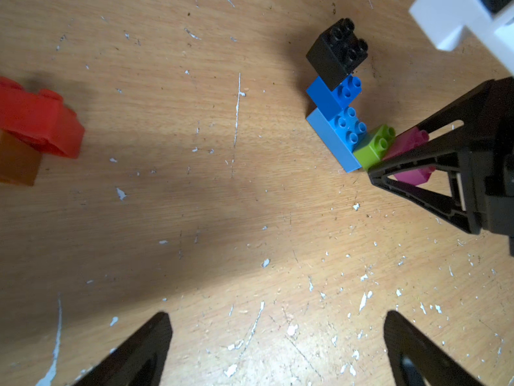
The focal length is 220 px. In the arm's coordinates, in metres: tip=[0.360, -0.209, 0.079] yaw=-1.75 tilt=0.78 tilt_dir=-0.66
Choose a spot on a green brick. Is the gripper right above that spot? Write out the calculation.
Green brick: pixel (372, 148)
Spot straight below the gripper: (232, 292)
Error right in the picture ≈ 0.101 m
Error up in the picture ≈ 0.102 m
Picture right, in the arm's axes = (cos(yaw), sin(yaw)) = (cos(-1.75), sin(-1.75)) = (-0.178, -0.984)
Picture up, in the arm's axes = (-sin(yaw), cos(yaw)) = (0.984, -0.178)
Move = error right × picture right + error up × picture up = 0.101 × (-0.178, -0.984) + 0.102 × (0.984, -0.178) = (0.082, -0.118) m
Target = tip + move = (0.360, -0.209) + (0.082, -0.118) = (0.442, -0.327) m
Distance to move = √(0.082² + (-0.118)²) = 0.144 m
Lined up (within 0.02 m)? 0.144 ≥ 0.02, so no
